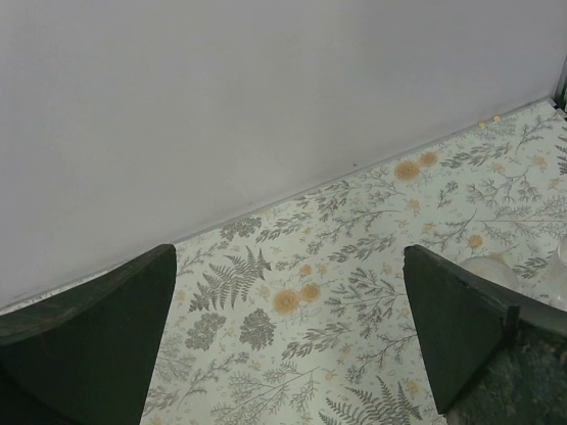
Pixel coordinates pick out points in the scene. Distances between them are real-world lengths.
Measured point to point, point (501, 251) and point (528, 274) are 4.4 cm apart.
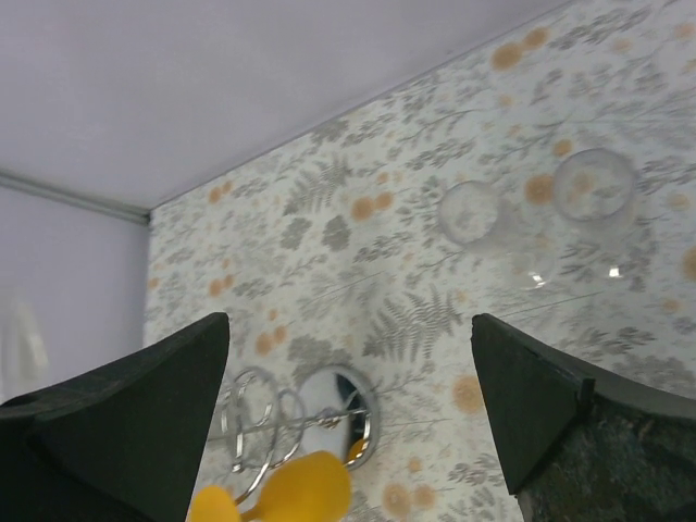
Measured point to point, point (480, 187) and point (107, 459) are 31.8 cm apart.
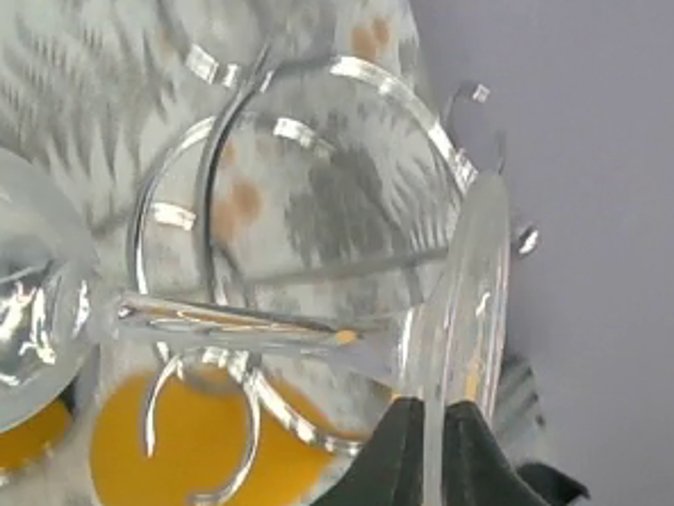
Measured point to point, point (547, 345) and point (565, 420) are 9.3 cm apart.
